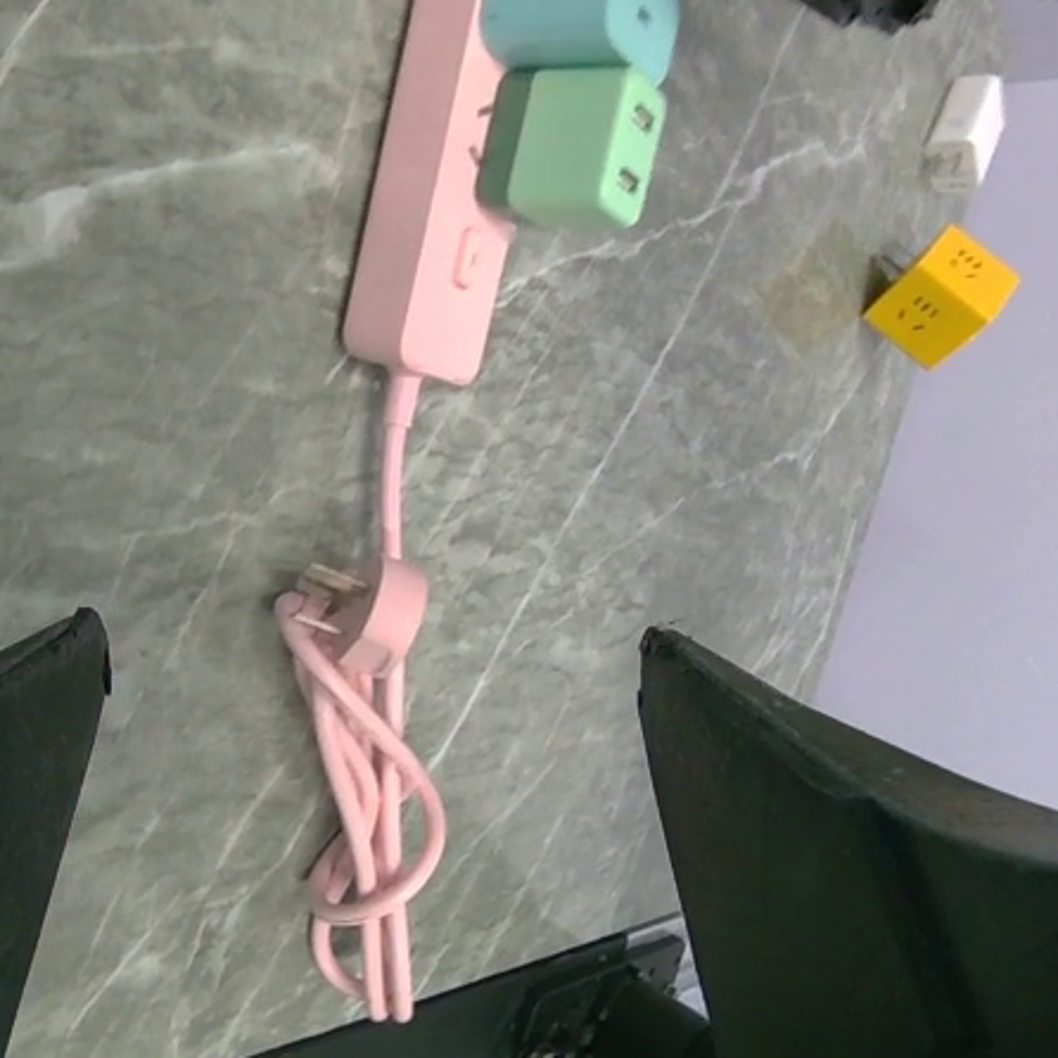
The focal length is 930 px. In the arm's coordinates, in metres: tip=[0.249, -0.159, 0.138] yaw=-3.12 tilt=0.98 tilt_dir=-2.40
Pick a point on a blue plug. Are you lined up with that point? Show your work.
Blue plug: at (582, 1)
Spot straight below the gripper: (4, 497)
Offset right in the picture ~ 0.139 m
Offset up in the picture ~ 0.124 m
Picture right, in the arm's axes = (cos(yaw), sin(yaw)) = (cos(-3.12), sin(-3.12)) = (-1.000, -0.022)
Picture up, in the arm's axes = (-sin(yaw), cos(yaw)) = (0.022, -1.000)
Move = offset right * picture right + offset up * picture up = 0.139 * (-1.000, -0.022) + 0.124 * (0.022, -1.000) = (-0.136, -0.127) m
New position = tip + move = (0.249, -0.159) + (-0.136, -0.127) = (0.113, -0.286) m
Length of the move = sqrt((-0.136)**2 + (-0.127)**2) = 0.186 m
Lined up (within 0.02 m)? 0.186 >= 0.02, so no
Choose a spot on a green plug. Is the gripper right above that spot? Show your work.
Green plug: at (577, 150)
Spot straight below the gripper: (4, 497)
Offset right in the picture ~ 0.139 m
Offset up in the picture ~ 0.087 m
Picture right, in the arm's axes = (cos(yaw), sin(yaw)) = (cos(-3.12), sin(-3.12)) = (-1.000, -0.022)
Picture up, in the arm's axes = (-sin(yaw), cos(yaw)) = (0.022, -1.000)
Move = offset right * picture right + offset up * picture up = 0.139 * (-1.000, -0.022) + 0.087 * (0.022, -1.000) = (-0.137, -0.090) m
New position = tip + move = (0.249, -0.159) + (-0.137, -0.090) = (0.112, -0.249) m
Length of the move = sqrt((-0.137)**2 + (-0.090)**2) = 0.164 m
Lined up (within 0.02 m)? 0.164 >= 0.02, so no
